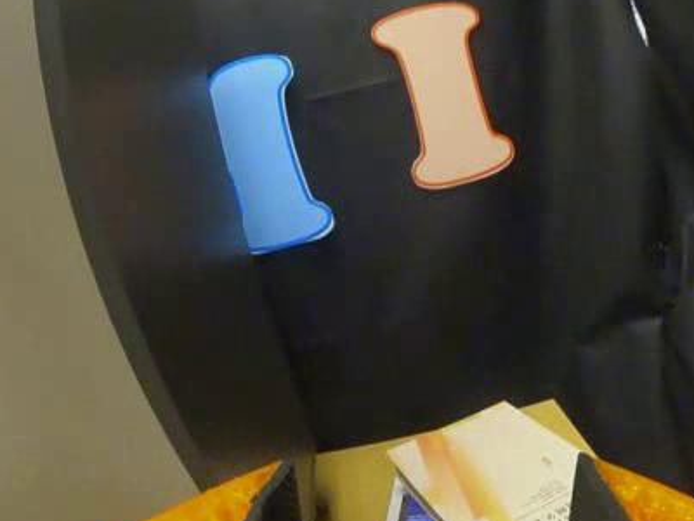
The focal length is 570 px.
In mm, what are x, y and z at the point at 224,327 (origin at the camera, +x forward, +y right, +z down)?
(444, -101, 62)

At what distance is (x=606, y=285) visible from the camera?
80.2cm

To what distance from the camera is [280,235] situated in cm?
69.6

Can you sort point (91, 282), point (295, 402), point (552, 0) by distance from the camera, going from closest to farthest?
point (91, 282)
point (295, 402)
point (552, 0)

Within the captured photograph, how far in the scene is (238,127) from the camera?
2.177 ft

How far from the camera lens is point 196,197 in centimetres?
45.9

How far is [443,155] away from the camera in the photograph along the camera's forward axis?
74.8 cm

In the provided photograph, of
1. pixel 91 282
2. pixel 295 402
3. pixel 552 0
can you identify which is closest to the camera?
pixel 91 282

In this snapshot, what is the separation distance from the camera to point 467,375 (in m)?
0.836

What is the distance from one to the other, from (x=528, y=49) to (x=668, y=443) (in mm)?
782

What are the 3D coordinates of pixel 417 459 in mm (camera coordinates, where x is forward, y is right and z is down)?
(564, 70, 245)

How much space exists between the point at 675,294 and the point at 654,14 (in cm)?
49.1

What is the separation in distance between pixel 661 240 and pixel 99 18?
815 mm

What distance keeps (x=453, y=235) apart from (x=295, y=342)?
0.929ft

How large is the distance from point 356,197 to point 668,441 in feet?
2.299

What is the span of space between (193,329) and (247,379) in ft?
0.391

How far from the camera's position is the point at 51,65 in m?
0.235

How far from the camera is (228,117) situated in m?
0.659

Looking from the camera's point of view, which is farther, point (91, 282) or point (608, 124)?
point (608, 124)

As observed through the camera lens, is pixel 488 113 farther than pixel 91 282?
Yes

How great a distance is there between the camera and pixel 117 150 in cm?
30.0

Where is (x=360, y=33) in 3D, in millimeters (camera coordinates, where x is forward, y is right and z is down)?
(701, 9, -349)
